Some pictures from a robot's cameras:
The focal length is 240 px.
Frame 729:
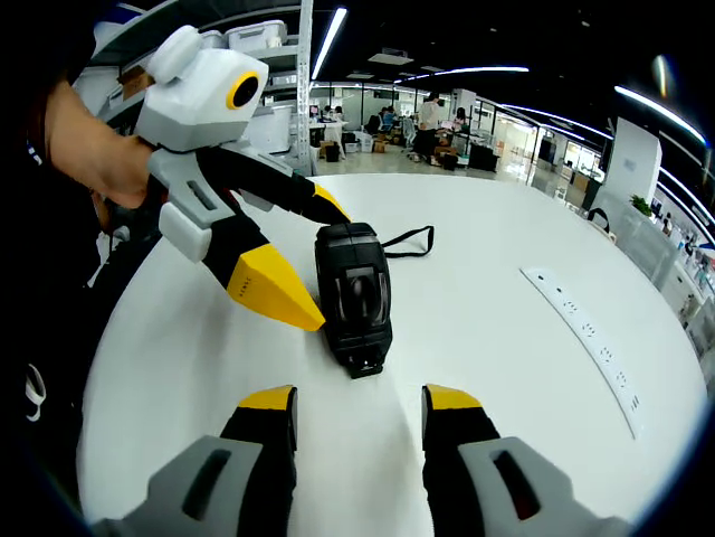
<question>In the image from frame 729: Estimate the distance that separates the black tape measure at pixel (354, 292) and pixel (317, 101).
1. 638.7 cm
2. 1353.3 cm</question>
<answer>1. 638.7 cm</answer>
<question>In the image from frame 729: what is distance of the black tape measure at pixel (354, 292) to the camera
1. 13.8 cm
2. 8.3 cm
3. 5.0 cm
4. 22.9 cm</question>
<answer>1. 13.8 cm</answer>
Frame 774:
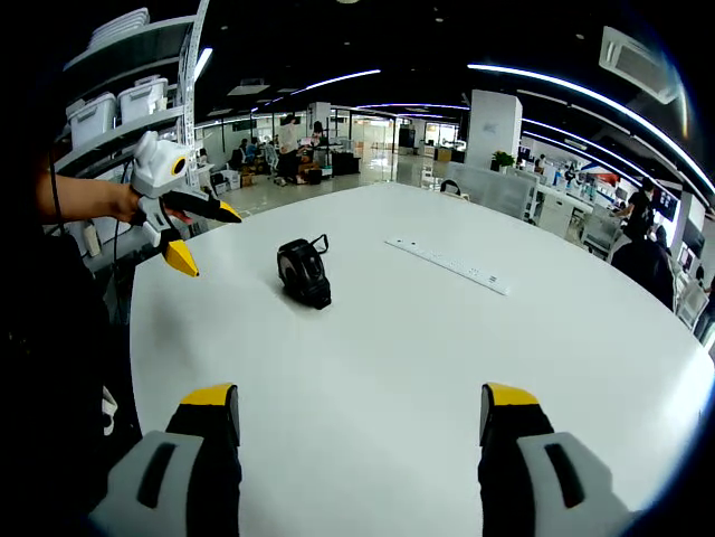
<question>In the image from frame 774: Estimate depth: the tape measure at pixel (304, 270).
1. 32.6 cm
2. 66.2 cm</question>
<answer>1. 32.6 cm</answer>
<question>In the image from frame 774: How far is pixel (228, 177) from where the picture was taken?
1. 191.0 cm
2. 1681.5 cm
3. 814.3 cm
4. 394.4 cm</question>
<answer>4. 394.4 cm</answer>
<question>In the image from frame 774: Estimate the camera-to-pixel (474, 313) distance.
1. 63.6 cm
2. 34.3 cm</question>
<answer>2. 34.3 cm</answer>
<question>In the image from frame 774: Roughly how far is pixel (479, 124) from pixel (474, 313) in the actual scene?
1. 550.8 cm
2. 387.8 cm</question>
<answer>1. 550.8 cm</answer>
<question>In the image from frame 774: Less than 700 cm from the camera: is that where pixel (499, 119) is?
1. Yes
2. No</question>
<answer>1. Yes</answer>
